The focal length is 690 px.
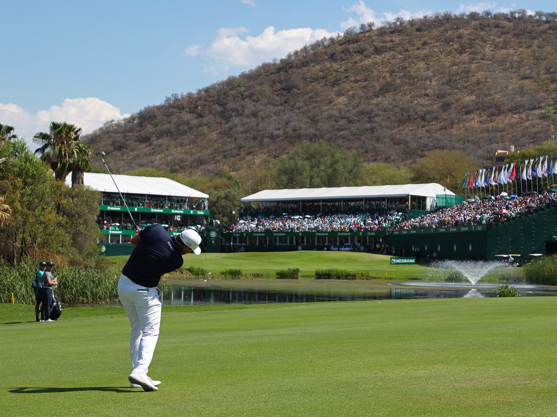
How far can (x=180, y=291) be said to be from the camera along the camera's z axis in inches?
1509

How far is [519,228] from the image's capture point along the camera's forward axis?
2278 inches

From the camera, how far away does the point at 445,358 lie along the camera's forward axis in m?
9.02

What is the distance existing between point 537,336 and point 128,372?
6.53m

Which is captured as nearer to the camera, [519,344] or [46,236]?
[519,344]

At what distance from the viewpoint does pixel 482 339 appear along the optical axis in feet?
36.3

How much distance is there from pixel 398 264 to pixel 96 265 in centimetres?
2885

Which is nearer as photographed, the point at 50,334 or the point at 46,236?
the point at 50,334

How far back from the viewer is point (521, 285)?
3992 cm

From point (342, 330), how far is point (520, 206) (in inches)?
2002

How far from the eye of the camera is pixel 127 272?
25.4 feet

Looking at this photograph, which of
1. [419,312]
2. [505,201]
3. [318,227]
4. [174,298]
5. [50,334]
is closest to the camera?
[50,334]

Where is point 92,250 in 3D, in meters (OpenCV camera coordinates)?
(-11.39, 2.58, 42.17)

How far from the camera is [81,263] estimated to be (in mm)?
39072

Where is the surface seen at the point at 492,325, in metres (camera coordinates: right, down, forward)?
(4.18, 2.30, 13.35)

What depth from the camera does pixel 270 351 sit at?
1037cm

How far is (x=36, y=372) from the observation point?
9.03 metres

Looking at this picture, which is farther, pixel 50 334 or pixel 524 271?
pixel 524 271

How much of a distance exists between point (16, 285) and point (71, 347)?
670 inches

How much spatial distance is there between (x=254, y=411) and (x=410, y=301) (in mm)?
18166

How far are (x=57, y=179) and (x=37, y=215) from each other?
898cm

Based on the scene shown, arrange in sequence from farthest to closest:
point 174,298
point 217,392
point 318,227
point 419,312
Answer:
1. point 318,227
2. point 174,298
3. point 419,312
4. point 217,392

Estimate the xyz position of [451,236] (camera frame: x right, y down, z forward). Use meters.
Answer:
(15.89, 2.56, 62.71)
